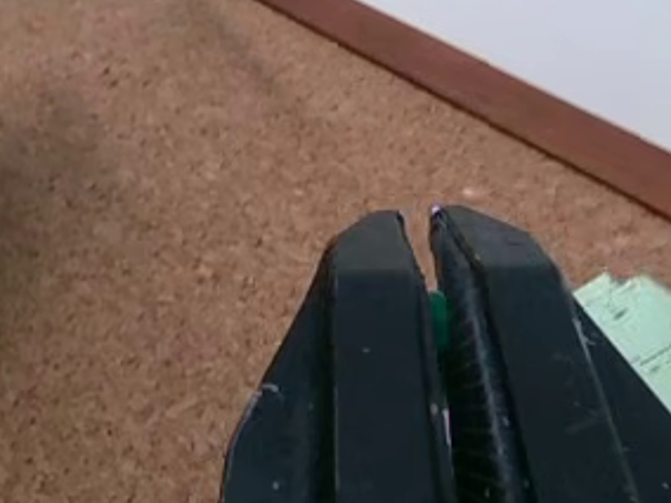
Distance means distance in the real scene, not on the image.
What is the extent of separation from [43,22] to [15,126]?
4.9cm

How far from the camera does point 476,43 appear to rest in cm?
25.2

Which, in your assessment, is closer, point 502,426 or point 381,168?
point 502,426

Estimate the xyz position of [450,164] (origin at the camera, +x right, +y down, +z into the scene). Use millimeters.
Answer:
(25, -19, 200)

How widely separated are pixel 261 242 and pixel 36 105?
0.075 metres

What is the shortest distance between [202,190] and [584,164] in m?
0.081

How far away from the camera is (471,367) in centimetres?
7.4

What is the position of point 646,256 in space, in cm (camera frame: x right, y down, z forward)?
(5.9, 0.1, 17.9)

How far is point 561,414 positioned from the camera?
0.220ft

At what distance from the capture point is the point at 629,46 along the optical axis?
0.818 feet

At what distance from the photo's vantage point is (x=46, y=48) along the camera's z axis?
0.781 feet

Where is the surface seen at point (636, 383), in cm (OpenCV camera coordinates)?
(2.2, 1.0, 7.1)

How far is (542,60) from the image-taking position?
0.803ft

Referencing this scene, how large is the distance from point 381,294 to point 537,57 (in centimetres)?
18.6

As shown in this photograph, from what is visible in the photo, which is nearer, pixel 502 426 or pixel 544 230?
pixel 502 426

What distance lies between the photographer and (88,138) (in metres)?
0.209

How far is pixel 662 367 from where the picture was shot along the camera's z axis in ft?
0.503

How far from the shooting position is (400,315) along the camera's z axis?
7.3 centimetres

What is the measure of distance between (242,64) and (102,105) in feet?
0.118

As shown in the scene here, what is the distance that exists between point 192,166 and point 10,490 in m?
0.081
